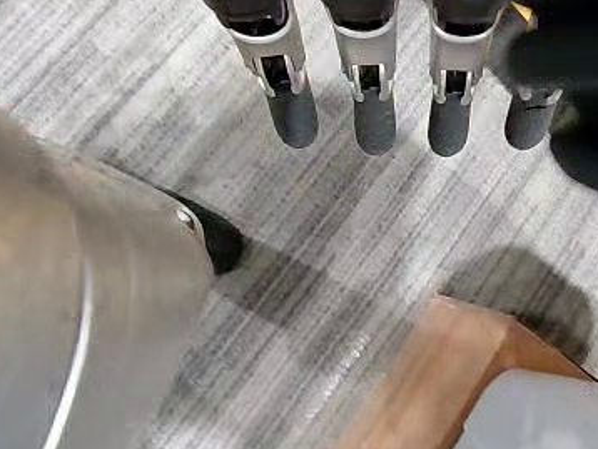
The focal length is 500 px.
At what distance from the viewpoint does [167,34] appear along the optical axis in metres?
0.524

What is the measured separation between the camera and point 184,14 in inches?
20.66

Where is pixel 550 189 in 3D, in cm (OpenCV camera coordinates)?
(30.2, -4.2, 56.1)

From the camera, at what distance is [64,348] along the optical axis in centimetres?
13.6

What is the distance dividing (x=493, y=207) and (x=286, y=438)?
33.7cm

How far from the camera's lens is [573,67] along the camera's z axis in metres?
0.054

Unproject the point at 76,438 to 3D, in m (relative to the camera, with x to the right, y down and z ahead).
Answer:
(-0.057, 0.057, 0.148)

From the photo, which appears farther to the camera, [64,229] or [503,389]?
[503,389]

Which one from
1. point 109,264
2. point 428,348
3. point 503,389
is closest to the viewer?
point 109,264

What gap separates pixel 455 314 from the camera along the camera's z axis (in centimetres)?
48.2

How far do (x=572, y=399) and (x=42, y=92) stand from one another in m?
0.515

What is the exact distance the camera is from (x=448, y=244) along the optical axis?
0.548 metres

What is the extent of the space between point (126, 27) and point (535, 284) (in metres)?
0.513

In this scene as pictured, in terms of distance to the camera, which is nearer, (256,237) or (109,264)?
(109,264)

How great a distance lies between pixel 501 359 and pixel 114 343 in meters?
0.325

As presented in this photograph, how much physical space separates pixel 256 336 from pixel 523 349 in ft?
0.873

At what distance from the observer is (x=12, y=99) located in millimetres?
515

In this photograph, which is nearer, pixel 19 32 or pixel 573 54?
pixel 573 54

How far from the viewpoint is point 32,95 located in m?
0.516

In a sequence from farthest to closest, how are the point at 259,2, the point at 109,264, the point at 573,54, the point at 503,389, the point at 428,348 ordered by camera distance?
the point at 428,348
the point at 503,389
the point at 109,264
the point at 259,2
the point at 573,54

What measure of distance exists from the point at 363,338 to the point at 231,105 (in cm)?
27.6

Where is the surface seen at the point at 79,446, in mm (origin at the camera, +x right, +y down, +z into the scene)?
(-57, 60, 152)

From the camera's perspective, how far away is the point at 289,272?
0.532 m
